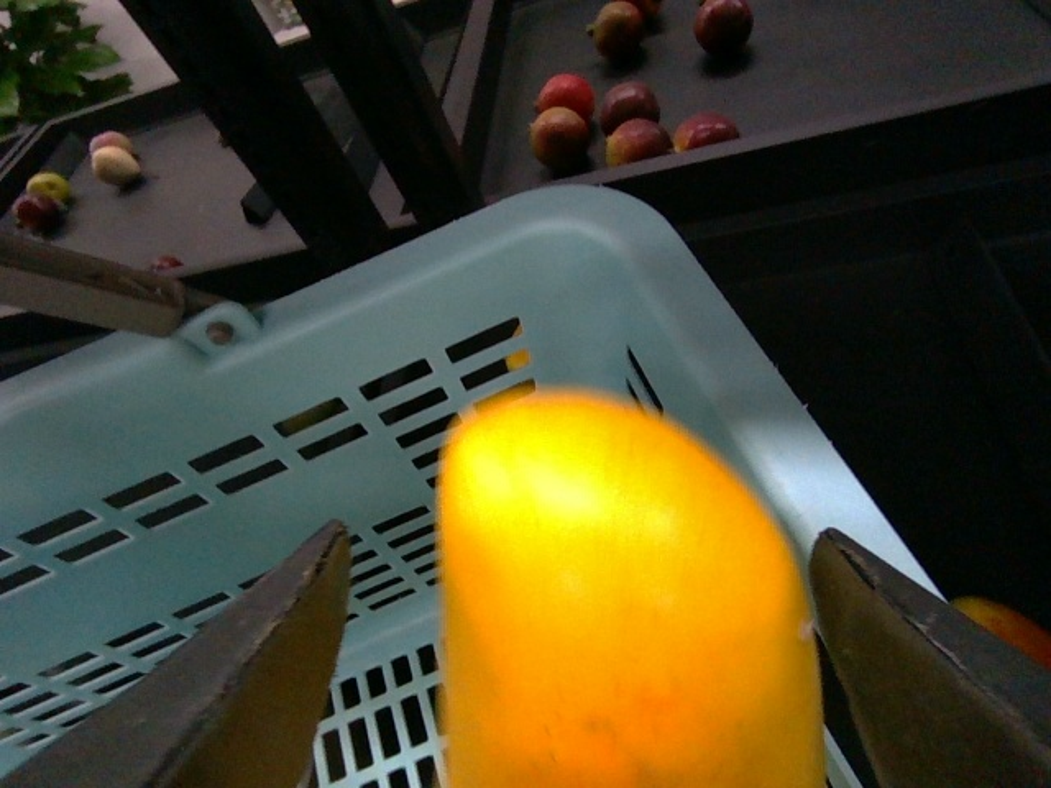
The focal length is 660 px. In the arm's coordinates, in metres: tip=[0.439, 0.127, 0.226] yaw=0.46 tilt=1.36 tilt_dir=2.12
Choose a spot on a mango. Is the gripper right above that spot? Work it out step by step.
Mango: at (624, 608)
Going straight down, the gripper lands at: (577, 548)
Error right in the image ≈ 0.007 m
Error up in the image ≈ -0.013 m
Image right, in the arm's axes = (cos(yaw), sin(yaw)) = (cos(0.46), sin(0.46)) = (0.896, 0.444)
Image up, in the arm's axes = (-sin(yaw), cos(yaw)) = (-0.444, 0.896)
Move = error right × image right + error up × image up = 0.007 × (0.896, 0.444) + (-0.013) × (-0.444, 0.896) = (0.012, -0.009) m
New position = tip + move = (0.439, 0.127) + (0.012, -0.009) = (0.451, 0.118) m
Distance to move = √(0.012² + (-0.009)²) = 0.015 m
Lined up (within 0.02 m)? 0.015 < 0.02, so yes
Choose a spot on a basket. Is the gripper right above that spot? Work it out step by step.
Basket: at (409, 311)
Going straight down, the gripper lands at: (577, 548)
Error right in the image ≈ -0.050 m
Error up in the image ≈ 0.100 m
Image right, in the arm's axes = (cos(yaw), sin(yaw)) = (cos(0.46), sin(0.46)) = (0.896, 0.444)
Image up, in the arm's axes = (-sin(yaw), cos(yaw)) = (-0.444, 0.896)
Move = error right × image right + error up × image up = -0.050 × (0.896, 0.444) + 0.100 × (-0.444, 0.896) = (-0.089, 0.067) m
New position = tip + move = (0.439, 0.127) + (-0.089, 0.067) = (0.350, 0.194) m
Distance to move = √((-0.089)² + 0.067²) = 0.111 m
Lined up (within 0.02 m)? 0.111 ≥ 0.02, so no
